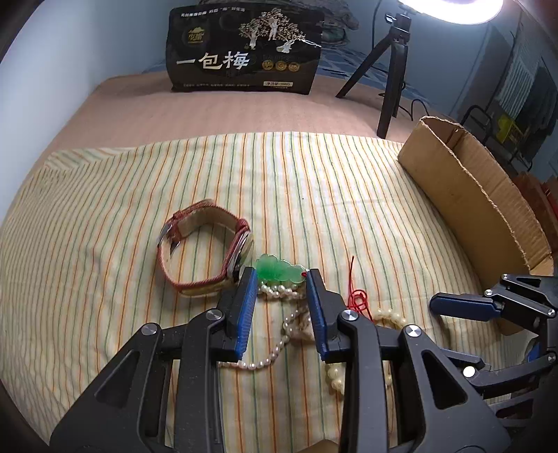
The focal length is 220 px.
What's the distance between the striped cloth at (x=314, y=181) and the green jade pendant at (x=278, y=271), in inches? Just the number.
3.5
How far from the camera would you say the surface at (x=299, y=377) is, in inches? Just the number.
3.8
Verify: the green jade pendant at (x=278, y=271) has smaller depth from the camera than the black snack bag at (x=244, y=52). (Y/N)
Y
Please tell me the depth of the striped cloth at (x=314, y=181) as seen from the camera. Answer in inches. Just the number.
7.2
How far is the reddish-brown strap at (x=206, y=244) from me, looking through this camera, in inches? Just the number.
5.3
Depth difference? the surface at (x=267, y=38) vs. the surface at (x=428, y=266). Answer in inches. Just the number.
3.4
